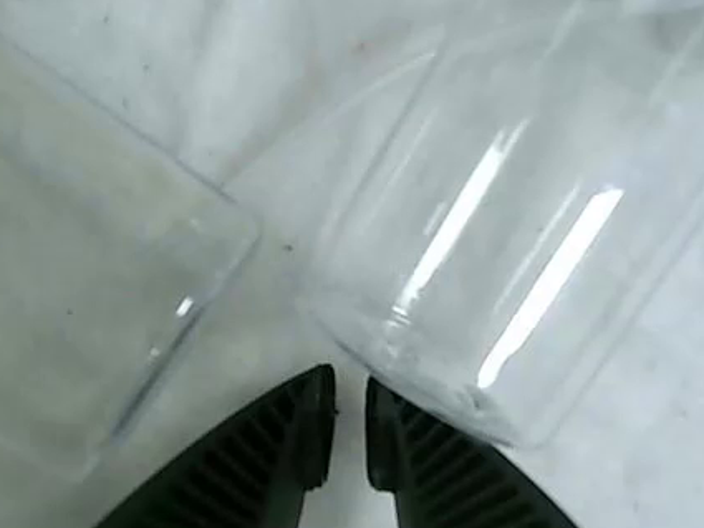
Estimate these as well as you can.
**How far is it from the spot at pixel (509, 70) over to the spot at pixel (511, 492)? I need it in mm.**
about 85 millimetres

**distance camera the spot at pixel (305, 134)
I need it in mm.**
about 145 millimetres

**Need the closer of the spot at pixel (511, 492) and the spot at pixel (65, 33) to the camera.**
the spot at pixel (511, 492)

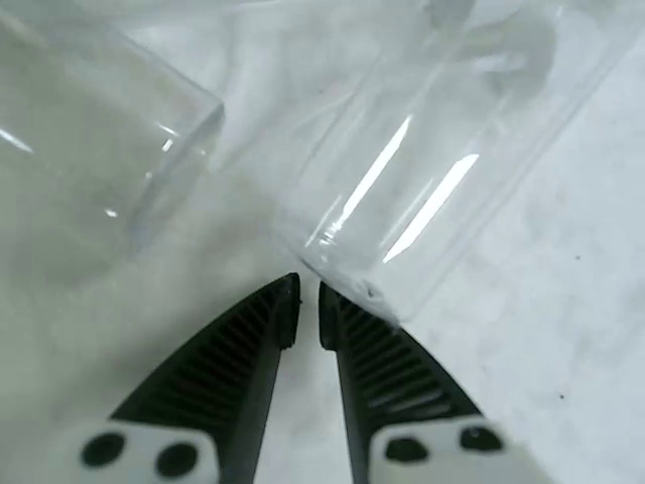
**How far is it from the spot at pixel (472, 364) over to the spot at pixel (40, 305)? I need it in mm.**
about 127 millimetres

**distance camera the spot at pixel (308, 291)
I need it in mm.**
about 138 millimetres

**Need the closer of the spot at pixel (472, 364) and the spot at pixel (40, 305) to the camera.**
the spot at pixel (40, 305)

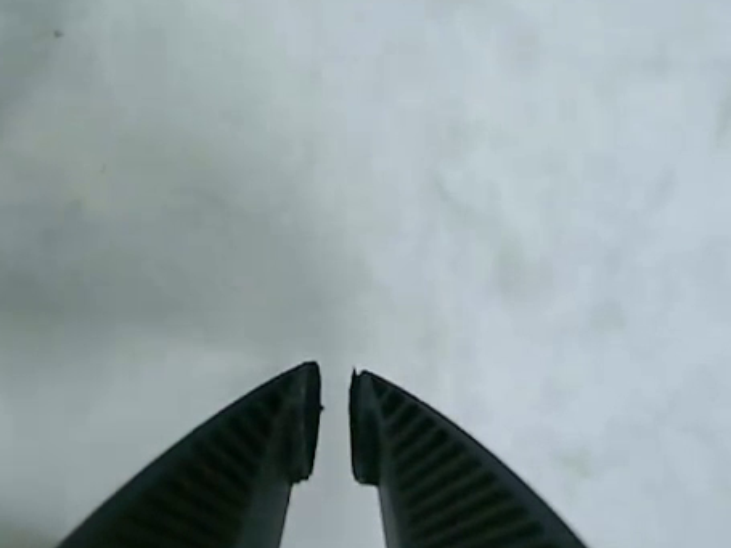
**How far is it from the spot at pixel (257, 278) over to the spot at pixel (383, 373)? I need it in mm.**
about 32 millimetres

**distance camera the spot at pixel (261, 347)
I need it in mm.**
about 144 millimetres

**Need the closer of the spot at pixel (331, 114) and the spot at pixel (712, 404) to the camera.**
the spot at pixel (331, 114)

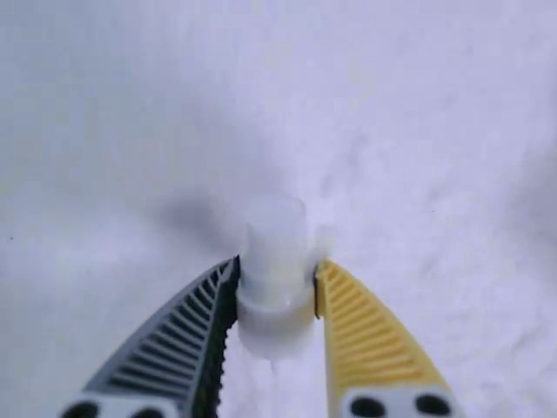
**How far is it from the spot at pixel (198, 75) over to the spot at pixel (462, 387)? I need it in mm.**
about 152 millimetres

**distance camera the spot at pixel (430, 318)
I need it in mm.**
about 148 millimetres

